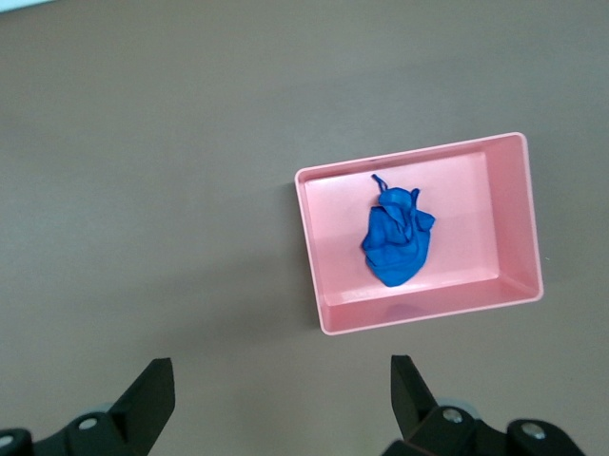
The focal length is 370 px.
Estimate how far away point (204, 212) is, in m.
0.620
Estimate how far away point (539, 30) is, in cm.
58.1
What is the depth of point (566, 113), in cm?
59.5
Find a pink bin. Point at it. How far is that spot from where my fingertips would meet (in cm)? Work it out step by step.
Where the fingertips would meet: pixel (282, 363), depth ≈ 16.4 cm
Pink bin: pixel (482, 266), depth ≈ 62.6 cm
Ahead = object depth − fingertip depth = 62.6 − 16.4 = 46.2 cm
Right of the fingertips ≈ 31.1 cm
Down from the fingertips ≈ 0.4 cm
Straight-line distance = √(ahead² + right² + down²) = √(46.2² + 31.1² + 0.4²) = 55.7 cm
